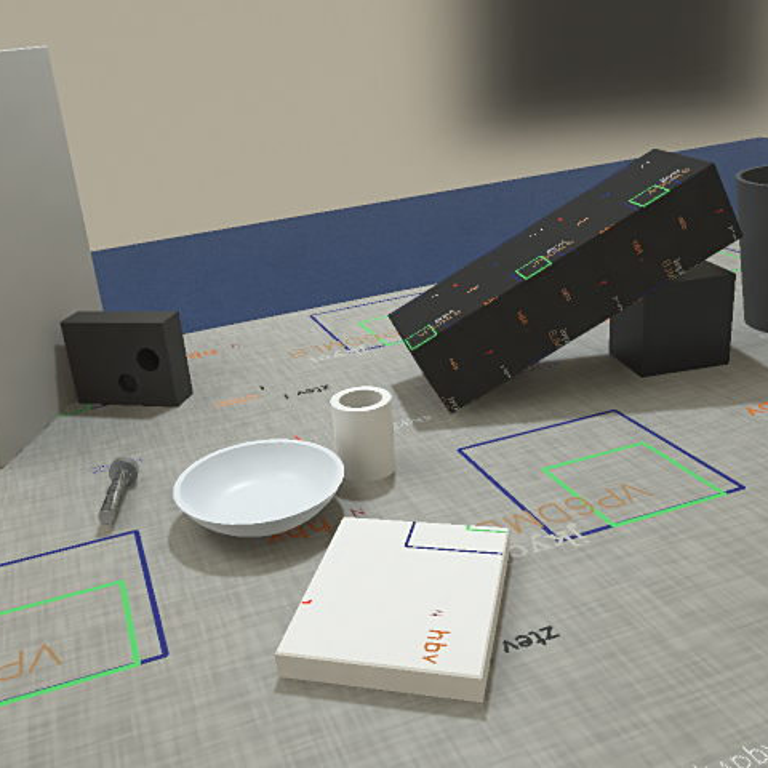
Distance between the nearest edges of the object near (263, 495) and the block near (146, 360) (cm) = 11.3 cm
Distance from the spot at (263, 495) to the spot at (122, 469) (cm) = 8.0 cm
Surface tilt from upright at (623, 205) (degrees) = 65 deg
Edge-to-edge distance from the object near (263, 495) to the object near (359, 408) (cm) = 0.7 cm
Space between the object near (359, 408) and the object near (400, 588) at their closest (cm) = 5.0 cm
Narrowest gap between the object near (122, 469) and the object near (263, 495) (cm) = 3.2 cm
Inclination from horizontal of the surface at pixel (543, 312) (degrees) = 90 deg
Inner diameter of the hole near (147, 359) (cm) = 1.6 cm
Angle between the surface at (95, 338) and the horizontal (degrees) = 90 deg
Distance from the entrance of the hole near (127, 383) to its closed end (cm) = 0.7 cm
